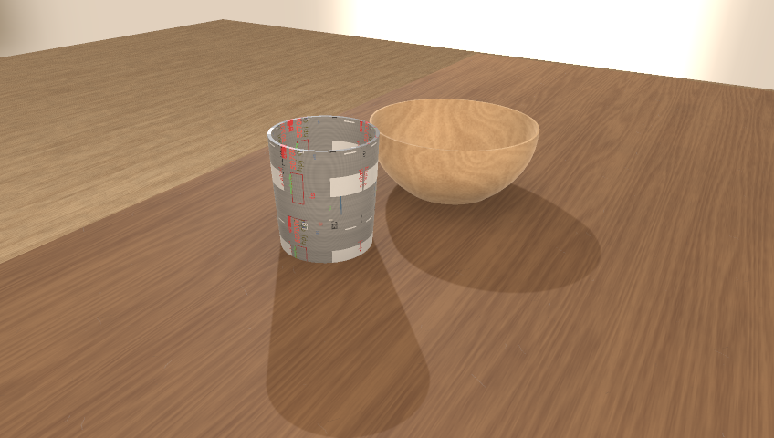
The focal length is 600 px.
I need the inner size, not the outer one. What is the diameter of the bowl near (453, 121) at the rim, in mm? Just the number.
141

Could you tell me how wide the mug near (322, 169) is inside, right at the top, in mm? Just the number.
71

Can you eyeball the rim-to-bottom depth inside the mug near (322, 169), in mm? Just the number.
78

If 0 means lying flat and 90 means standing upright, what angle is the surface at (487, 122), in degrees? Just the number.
77

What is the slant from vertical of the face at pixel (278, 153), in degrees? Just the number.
2

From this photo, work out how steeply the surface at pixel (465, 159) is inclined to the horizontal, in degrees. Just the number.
87

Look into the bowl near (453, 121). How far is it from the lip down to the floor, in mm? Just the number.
56

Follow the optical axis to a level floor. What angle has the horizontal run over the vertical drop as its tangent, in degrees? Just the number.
63

